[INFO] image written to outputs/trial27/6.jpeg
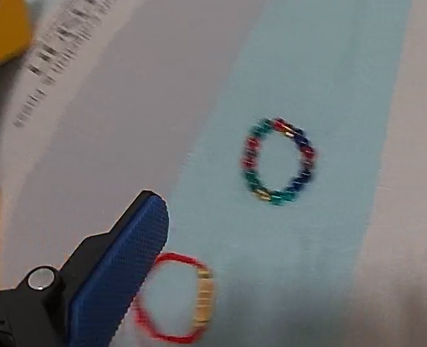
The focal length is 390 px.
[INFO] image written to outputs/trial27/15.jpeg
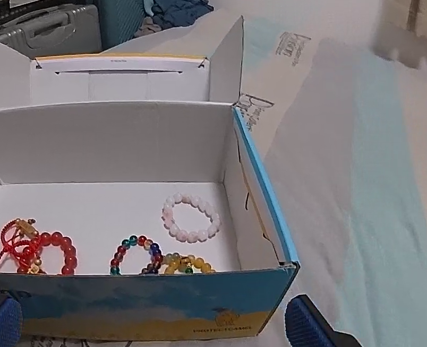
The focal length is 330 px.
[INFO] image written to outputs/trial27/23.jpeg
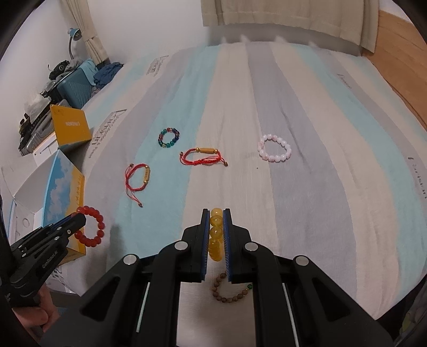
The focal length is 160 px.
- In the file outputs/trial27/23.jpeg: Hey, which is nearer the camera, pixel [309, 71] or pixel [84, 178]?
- pixel [84, 178]
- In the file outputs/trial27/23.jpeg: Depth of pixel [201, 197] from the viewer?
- about 273 millimetres
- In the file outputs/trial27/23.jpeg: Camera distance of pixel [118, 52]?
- about 834 millimetres
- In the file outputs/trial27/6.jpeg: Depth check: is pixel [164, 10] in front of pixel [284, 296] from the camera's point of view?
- no
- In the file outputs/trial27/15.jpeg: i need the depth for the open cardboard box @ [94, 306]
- about 214 millimetres
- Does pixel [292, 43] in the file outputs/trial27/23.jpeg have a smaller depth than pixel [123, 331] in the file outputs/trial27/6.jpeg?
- no
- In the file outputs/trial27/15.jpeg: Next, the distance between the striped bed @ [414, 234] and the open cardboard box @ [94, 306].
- about 442 millimetres
